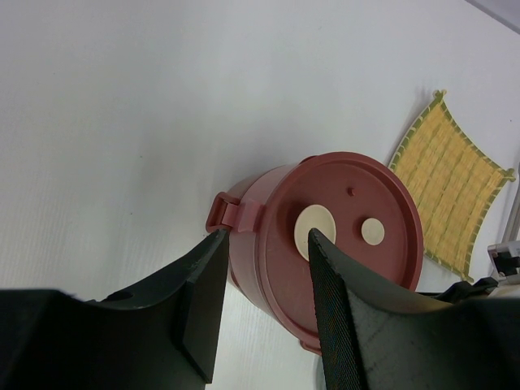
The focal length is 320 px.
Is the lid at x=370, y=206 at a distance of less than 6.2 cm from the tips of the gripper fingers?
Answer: no
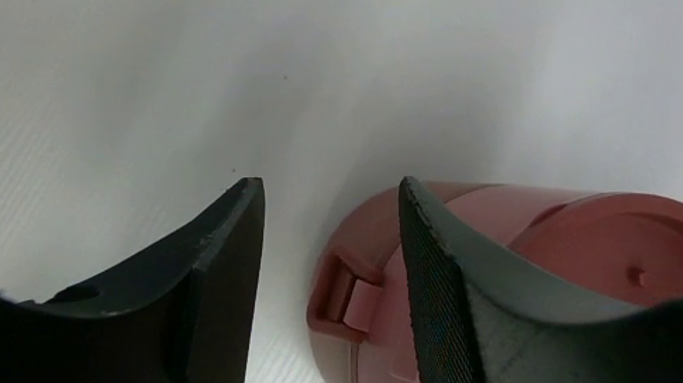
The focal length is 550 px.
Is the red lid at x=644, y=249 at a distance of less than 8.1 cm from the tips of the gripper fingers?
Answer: no
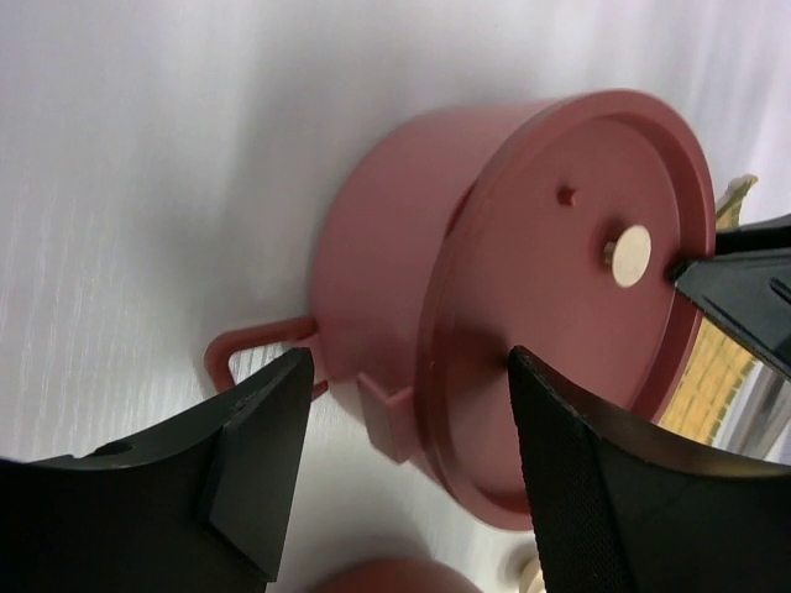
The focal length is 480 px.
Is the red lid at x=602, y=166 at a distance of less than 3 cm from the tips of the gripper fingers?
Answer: no
